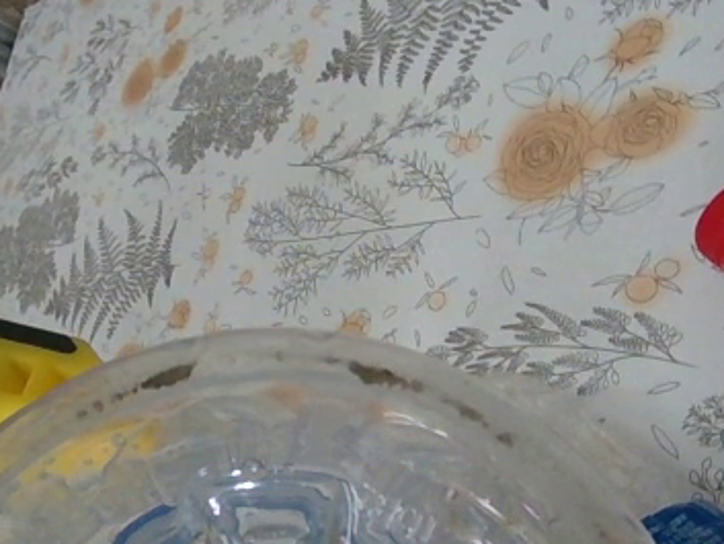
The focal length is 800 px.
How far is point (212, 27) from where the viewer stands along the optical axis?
56.6cm

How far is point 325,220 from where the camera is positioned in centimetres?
43.0

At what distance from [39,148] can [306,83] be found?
1.094 ft

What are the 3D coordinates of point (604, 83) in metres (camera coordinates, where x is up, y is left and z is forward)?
(0.078, -0.099, 0.351)

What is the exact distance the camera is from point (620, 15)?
357 mm

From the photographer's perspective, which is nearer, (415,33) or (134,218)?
(415,33)

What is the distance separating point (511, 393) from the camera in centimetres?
33.0

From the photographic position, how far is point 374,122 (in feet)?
1.411

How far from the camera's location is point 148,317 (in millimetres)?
504

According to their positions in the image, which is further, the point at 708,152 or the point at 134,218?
the point at 134,218

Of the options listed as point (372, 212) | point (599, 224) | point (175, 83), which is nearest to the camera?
point (599, 224)

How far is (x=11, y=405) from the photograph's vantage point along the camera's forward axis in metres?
0.184

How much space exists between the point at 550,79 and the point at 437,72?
0.064m

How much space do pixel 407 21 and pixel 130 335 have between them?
0.845 feet

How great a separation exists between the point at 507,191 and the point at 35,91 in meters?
0.548

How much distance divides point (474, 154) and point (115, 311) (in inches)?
10.88

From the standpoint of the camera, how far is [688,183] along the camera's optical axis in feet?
1.030

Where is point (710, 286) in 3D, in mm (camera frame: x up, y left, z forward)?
(-5, -121, 297)

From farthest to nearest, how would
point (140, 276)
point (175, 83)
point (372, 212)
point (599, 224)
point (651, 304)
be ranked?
point (175, 83) > point (140, 276) > point (372, 212) > point (599, 224) > point (651, 304)

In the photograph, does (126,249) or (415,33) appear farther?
(126,249)

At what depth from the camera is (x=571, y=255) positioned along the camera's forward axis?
1.095 feet

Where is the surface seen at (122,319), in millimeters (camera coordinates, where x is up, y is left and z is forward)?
(-32, 161, 522)

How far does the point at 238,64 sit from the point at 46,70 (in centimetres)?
30.4
